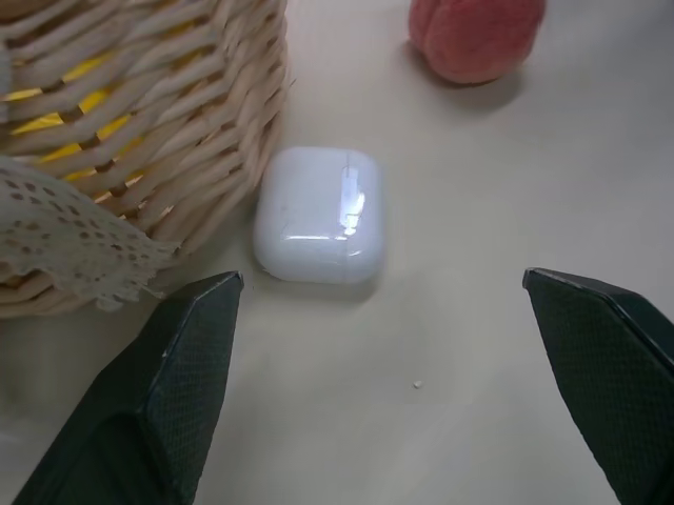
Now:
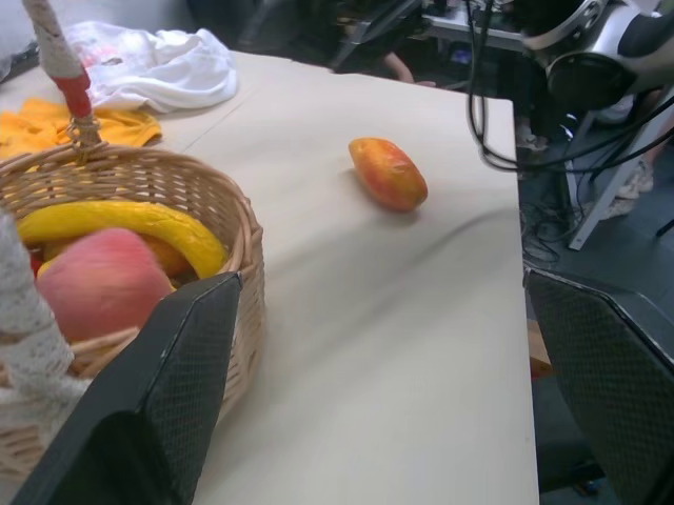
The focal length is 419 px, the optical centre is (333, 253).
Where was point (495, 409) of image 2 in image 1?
[662, 232]
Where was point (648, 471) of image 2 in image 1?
on the gripper
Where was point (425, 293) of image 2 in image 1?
[543, 66]
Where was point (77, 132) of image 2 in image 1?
out of view
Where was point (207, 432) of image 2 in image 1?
on the gripper
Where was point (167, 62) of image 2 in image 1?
out of view
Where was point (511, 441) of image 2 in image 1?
out of view
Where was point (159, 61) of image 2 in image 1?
out of view
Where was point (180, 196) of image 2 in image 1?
out of view
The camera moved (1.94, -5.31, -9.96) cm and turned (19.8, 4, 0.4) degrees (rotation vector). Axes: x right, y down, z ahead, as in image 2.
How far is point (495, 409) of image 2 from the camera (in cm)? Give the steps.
In image 1: (662, 232)
Lens distortion: too large to triangulate
Depth: about 27.5 cm
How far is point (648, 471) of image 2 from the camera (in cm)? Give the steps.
In image 1: it moves with the camera, so can't triangulate
Depth: about 6.2 cm
